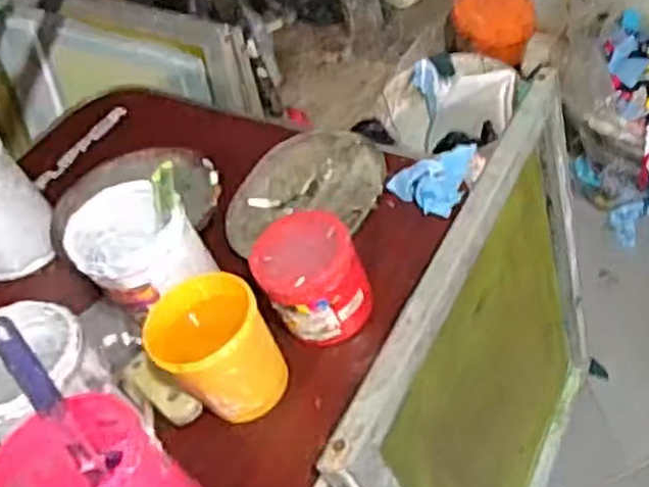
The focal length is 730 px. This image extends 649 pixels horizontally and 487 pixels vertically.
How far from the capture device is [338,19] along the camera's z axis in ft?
7.046

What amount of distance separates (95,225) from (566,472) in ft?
3.073

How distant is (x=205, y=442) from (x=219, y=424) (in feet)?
0.065

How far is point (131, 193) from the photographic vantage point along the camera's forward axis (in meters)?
0.820

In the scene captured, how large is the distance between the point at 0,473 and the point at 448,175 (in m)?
0.486

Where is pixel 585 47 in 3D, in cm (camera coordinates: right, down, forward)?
(68.3, -51.9, 181.3)

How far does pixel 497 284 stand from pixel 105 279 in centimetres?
46.4

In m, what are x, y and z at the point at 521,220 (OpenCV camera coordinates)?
(0.271, -0.030, 0.982)

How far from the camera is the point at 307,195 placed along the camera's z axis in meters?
0.905

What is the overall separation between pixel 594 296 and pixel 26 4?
1322mm

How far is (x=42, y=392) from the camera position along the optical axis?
630mm

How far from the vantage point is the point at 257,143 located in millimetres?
1047

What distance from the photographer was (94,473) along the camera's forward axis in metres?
0.656

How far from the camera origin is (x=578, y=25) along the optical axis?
2.044m

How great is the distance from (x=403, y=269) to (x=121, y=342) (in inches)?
11.54

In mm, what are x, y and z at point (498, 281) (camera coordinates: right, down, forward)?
(230, 51, 955)

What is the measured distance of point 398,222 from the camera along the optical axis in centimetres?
87.4

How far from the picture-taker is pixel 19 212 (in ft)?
3.094
